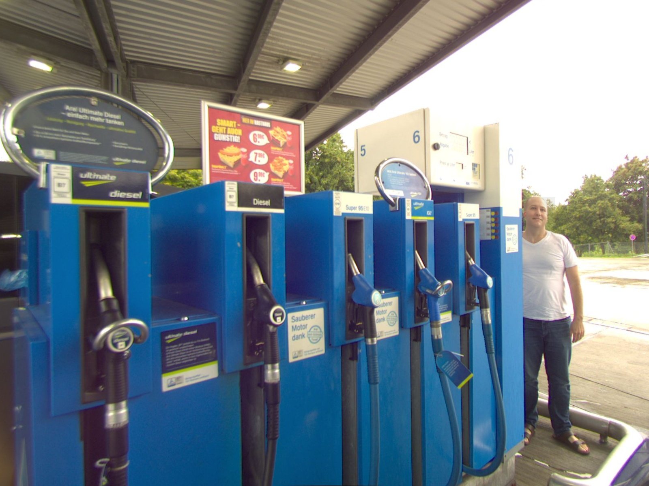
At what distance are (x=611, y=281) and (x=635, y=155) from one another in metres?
50.0

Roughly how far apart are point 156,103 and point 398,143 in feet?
4.09

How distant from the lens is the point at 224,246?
64.7 inches

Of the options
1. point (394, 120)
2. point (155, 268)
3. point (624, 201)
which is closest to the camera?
point (394, 120)

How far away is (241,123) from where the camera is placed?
137 centimetres

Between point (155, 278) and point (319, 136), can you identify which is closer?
point (319, 136)

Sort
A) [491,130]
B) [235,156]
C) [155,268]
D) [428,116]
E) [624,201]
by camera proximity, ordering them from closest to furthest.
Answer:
[235,156] → [428,116] → [491,130] → [155,268] → [624,201]

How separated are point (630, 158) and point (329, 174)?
64.9 meters

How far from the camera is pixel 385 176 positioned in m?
1.62

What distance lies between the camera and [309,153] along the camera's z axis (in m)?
1.67

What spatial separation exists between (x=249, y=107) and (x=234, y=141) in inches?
5.1

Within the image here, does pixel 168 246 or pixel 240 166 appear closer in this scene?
pixel 240 166

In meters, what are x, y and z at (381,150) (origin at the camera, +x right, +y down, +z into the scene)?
(0.31, -0.48, 2.17)

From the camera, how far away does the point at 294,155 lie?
158 cm

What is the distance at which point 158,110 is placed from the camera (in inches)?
42.3

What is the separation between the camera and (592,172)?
49.8 m

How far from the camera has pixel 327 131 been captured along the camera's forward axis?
5.07 feet

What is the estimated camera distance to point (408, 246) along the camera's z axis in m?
2.14

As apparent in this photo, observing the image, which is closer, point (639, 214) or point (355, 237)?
point (355, 237)

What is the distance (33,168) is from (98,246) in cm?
92

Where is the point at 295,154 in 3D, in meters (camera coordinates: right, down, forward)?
(-0.12, -0.36, 1.71)

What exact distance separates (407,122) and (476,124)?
383 millimetres

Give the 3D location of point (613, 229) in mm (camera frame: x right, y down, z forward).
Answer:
(35340, -1661, 48199)
